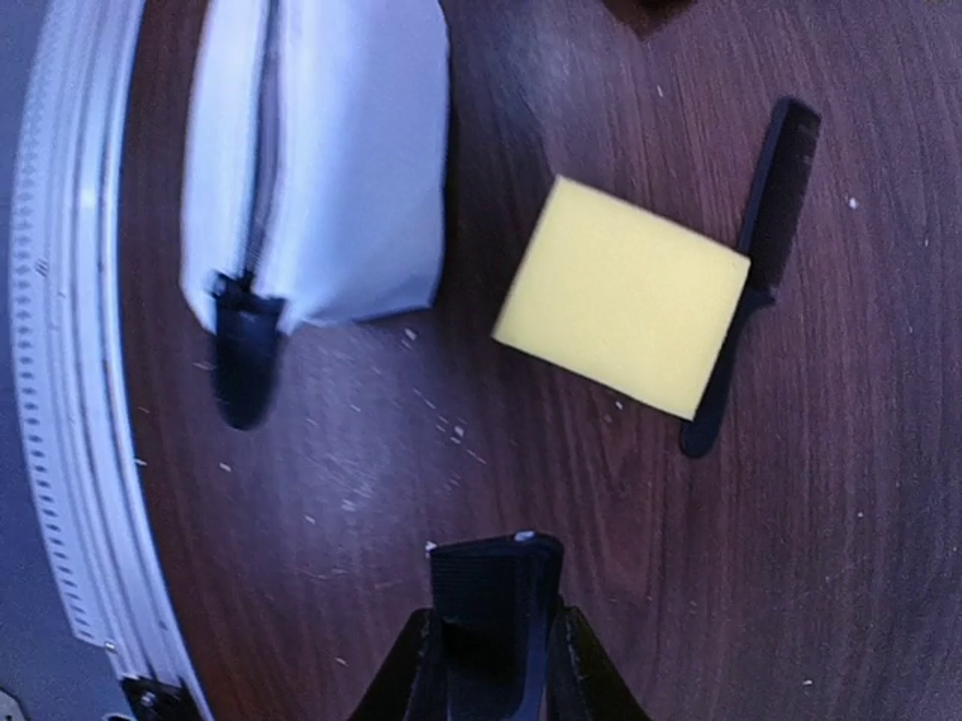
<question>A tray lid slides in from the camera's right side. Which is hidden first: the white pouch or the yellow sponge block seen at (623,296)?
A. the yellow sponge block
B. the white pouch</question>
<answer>A</answer>
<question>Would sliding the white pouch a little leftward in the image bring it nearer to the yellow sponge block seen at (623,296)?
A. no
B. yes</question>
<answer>A</answer>
